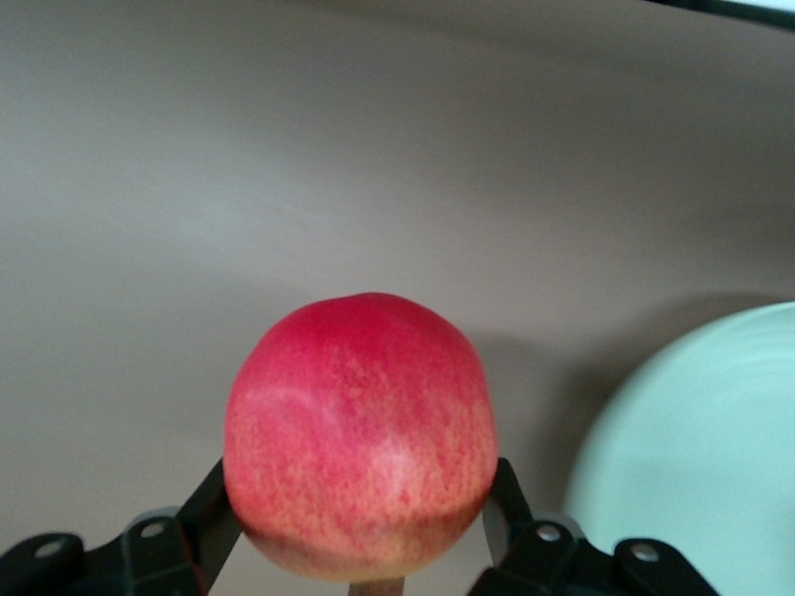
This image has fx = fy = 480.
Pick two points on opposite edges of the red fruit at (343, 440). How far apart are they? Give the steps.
Physical size ≈ 7.0 cm
Edges: (224, 457), (492, 419)
Apparent size = sqrt((492 - 224)^2 + (457 - 419)^2) = 271 px
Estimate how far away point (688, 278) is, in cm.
24.4
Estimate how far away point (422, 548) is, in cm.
11.4
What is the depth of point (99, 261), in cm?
26.0
